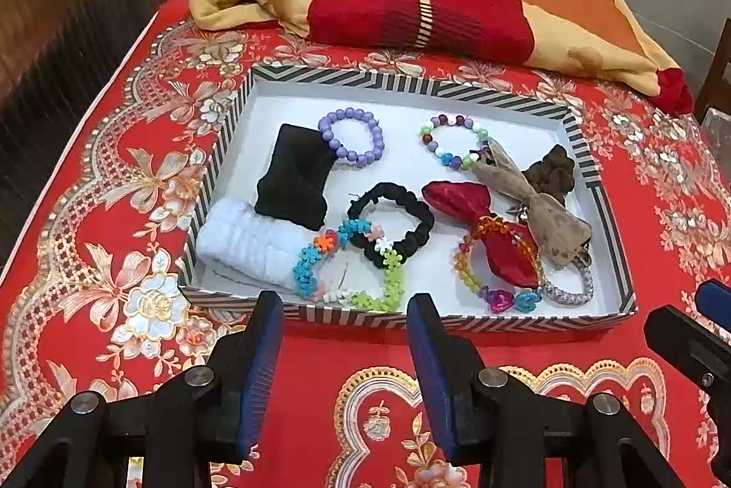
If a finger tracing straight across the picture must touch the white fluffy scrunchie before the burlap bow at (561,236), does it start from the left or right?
Left
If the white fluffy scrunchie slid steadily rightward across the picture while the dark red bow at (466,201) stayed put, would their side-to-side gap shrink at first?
Yes
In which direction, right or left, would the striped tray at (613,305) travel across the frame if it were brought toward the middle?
Left
